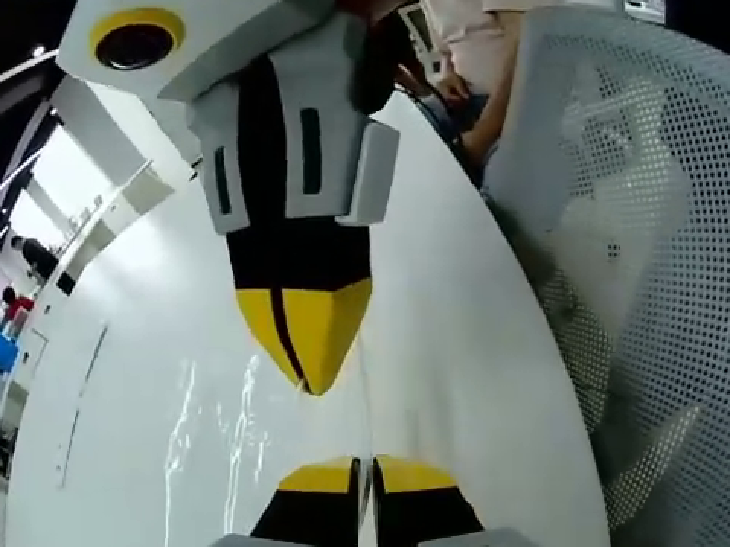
Q: Compare the depth of the spot at pixel (503, 521) and the spot at pixel (468, 253). Which is farther?
A: spot at pixel (468, 253)
Q: Compare the depth of the spot at pixel (457, 185) and the spot at pixel (316, 118). Which is farther?
A: spot at pixel (457, 185)
Q: Compare the depth of the spot at pixel (128, 293) and the spot at pixel (310, 488). Which is farther?
A: spot at pixel (128, 293)
Q: Let me know the depth of the spot at pixel (531, 535). Use cm. Round it. Digits only.
A: 9
Q: Please compute the straight-line distance between the spot at pixel (457, 185) and the spot at pixel (316, 118). Use cm. Round it. Digits only.
A: 22
